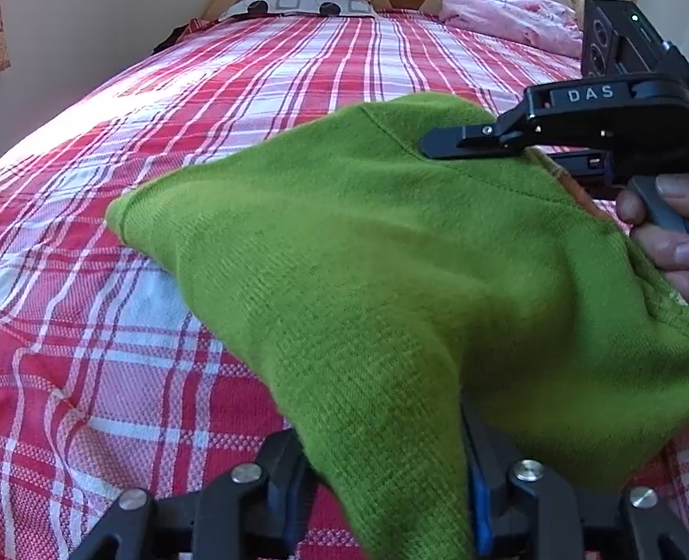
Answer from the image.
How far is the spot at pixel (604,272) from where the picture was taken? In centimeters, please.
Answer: The depth of the spot at pixel (604,272) is 13.0 centimeters.
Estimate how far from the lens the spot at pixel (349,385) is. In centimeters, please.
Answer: The distance from the camera to the spot at pixel (349,385) is 8.8 centimeters.
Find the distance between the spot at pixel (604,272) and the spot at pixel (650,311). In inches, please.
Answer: The real-world distance between the spot at pixel (604,272) and the spot at pixel (650,311) is approximately 1.1 inches.
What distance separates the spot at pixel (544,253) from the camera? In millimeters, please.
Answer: The spot at pixel (544,253) has a depth from the camera of 140 millimeters.
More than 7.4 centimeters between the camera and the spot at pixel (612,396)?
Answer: yes
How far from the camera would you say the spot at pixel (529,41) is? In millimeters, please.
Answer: Seen from the camera, the spot at pixel (529,41) lies at a depth of 1072 millimeters.
